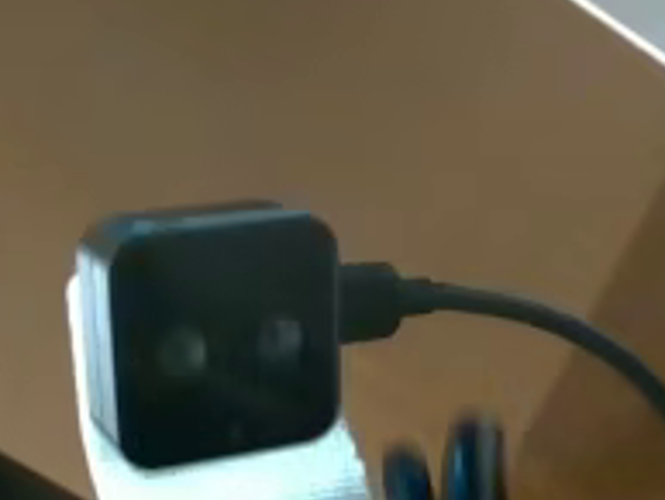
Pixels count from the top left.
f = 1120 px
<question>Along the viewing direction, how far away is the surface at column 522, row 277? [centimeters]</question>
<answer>About 111.0 centimeters.</answer>
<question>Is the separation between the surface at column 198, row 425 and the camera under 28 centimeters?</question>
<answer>yes</answer>
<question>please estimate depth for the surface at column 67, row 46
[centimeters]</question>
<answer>That's 101.7 centimeters.</answer>
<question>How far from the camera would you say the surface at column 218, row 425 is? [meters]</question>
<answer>0.200 meters.</answer>
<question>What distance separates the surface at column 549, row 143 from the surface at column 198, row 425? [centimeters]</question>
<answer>I get 96.4 centimeters.</answer>
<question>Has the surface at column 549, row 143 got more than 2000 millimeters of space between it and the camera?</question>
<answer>no</answer>
